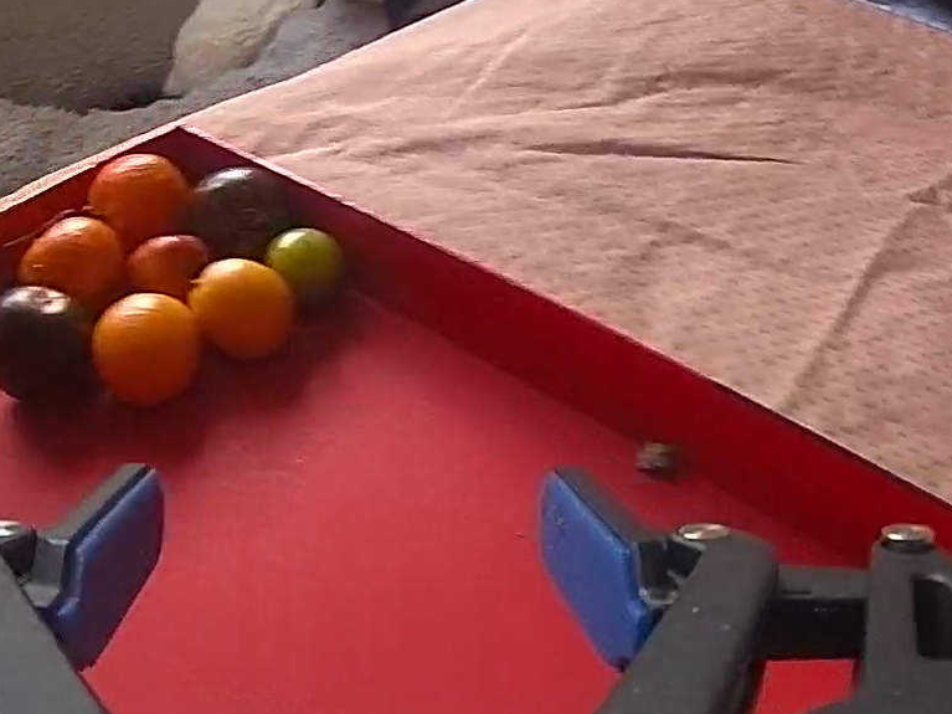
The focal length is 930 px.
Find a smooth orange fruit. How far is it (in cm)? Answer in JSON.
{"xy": [241, 304], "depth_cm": 29.4}
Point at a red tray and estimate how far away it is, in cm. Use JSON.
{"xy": [351, 579], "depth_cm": 23.9}
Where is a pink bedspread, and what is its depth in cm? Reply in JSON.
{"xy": [778, 181], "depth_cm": 36.5}
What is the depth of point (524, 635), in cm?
22.2
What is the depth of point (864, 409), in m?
0.27
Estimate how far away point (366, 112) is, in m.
0.42
